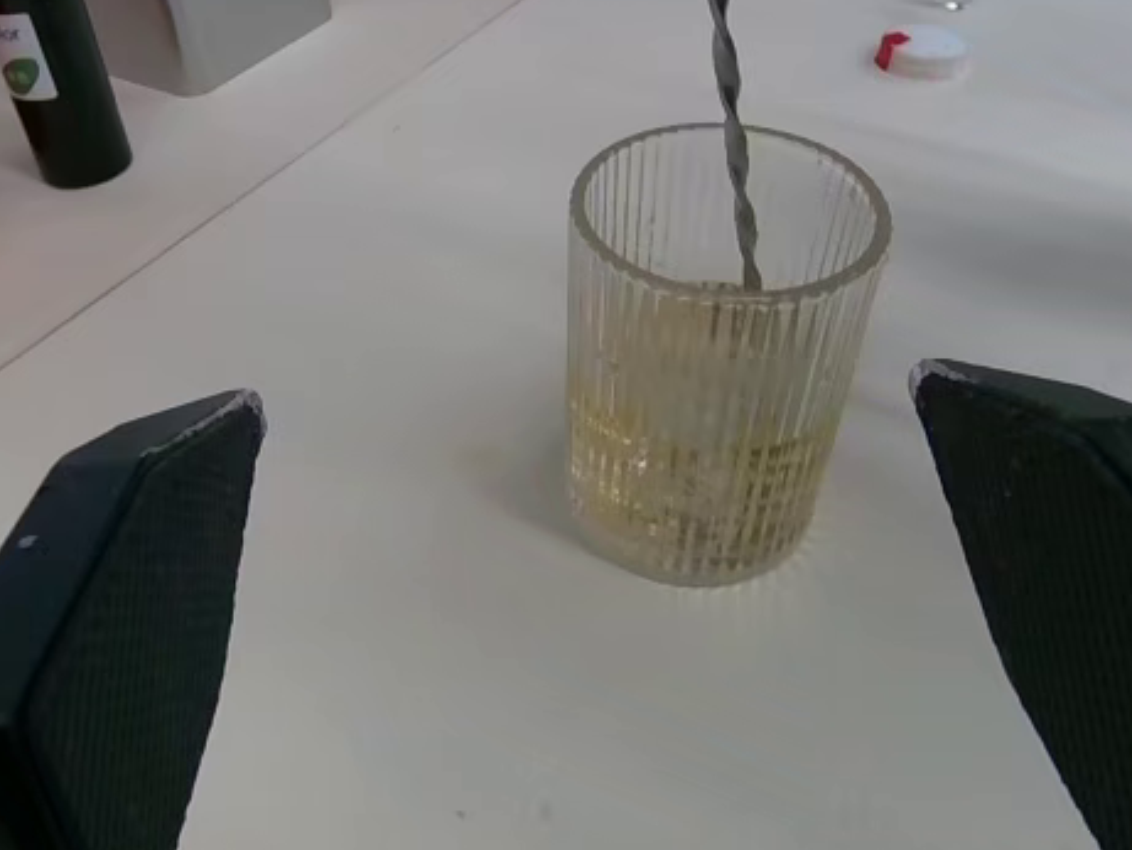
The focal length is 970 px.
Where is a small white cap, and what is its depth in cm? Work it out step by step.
Location: (919, 50)
Endpoints: (881, 46), (966, 57)
Span in pixels = sqrt((966 - 881)^2 + (57 - 46)^2) = 86 px
Real span ≈ 3.8 cm
Distance from the camera = focal length * real span / span in pixels = 970 * 3.8 / 86 = 42.9 cm
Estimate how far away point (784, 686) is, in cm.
22.1
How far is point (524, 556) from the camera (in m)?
0.25
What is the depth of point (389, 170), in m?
0.40
